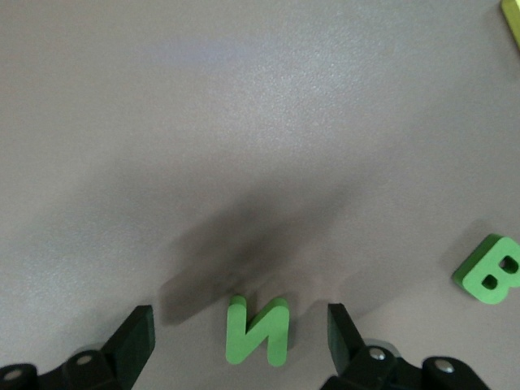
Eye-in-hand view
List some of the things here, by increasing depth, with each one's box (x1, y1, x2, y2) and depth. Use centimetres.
1. green foam letter: [453, 234, 520, 304], 14.6 cm
2. green foam letter: [226, 296, 289, 366], 14.9 cm

